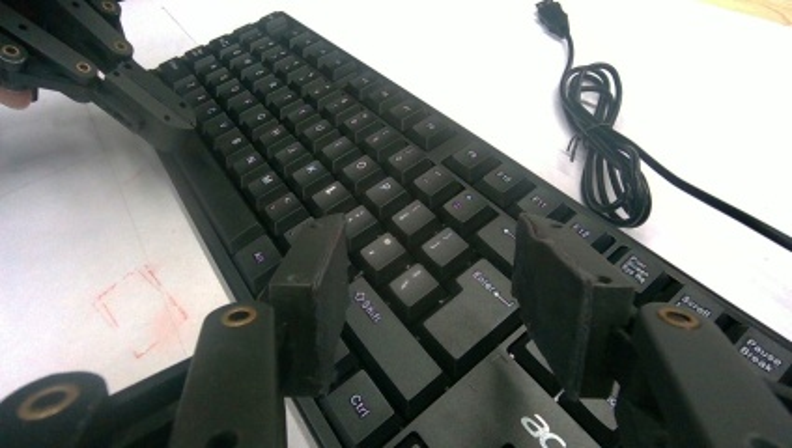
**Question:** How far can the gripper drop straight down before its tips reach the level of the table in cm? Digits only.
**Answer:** 5.5

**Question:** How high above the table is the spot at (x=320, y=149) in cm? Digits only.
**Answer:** 2.0

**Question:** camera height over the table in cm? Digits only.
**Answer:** 14.7

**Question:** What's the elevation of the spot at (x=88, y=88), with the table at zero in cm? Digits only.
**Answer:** 6.1

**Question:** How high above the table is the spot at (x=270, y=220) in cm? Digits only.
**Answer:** 1.9

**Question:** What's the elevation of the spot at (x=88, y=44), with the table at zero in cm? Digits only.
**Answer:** 6.7

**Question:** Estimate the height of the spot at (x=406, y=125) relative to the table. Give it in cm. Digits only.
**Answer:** 2.1

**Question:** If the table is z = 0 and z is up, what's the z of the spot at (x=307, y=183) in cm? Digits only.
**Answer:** 2.1

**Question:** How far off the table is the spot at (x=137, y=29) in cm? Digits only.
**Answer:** 0.0

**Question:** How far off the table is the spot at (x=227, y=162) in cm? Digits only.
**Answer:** 1.8

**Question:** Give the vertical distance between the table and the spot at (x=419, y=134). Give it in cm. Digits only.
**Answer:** 2.3

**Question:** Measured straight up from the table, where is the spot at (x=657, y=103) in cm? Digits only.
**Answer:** 0.0

